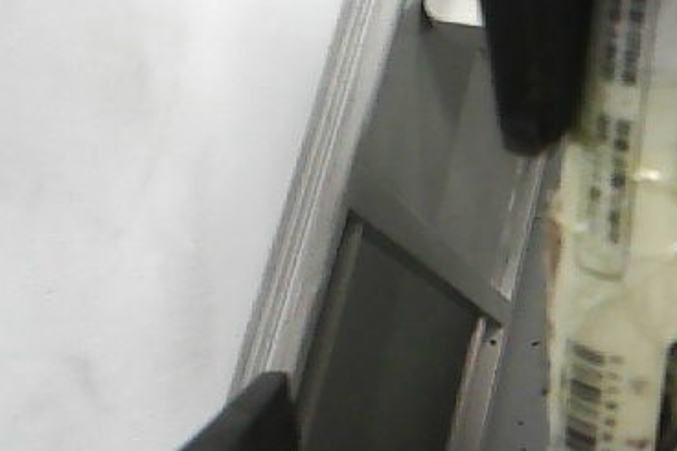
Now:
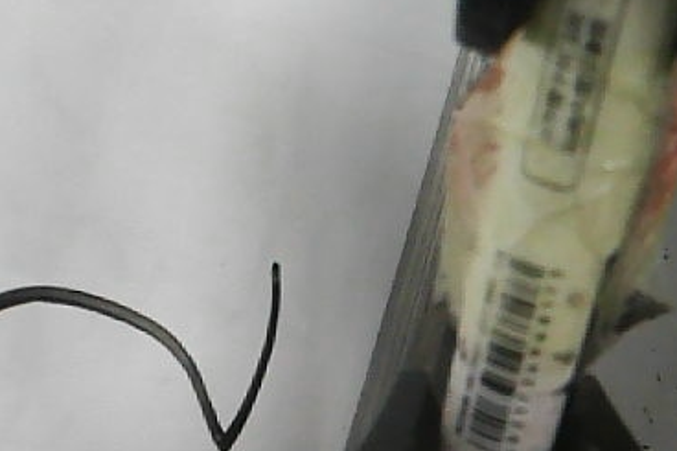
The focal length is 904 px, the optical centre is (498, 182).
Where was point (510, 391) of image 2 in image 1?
moved
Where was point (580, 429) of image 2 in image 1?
on the gripper
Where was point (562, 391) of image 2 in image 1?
on the gripper
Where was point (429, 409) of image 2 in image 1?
on the gripper
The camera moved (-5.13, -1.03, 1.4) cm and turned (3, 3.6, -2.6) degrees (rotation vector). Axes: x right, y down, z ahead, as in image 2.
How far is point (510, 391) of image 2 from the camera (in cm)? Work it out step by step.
Match in image 1: it moved, so can't triangulate
Depth by eye: about 9.5 cm
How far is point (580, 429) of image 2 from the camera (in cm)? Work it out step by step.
Match in image 1: it moves with the camera, so can't triangulate
Depth by eye: about 9.7 cm
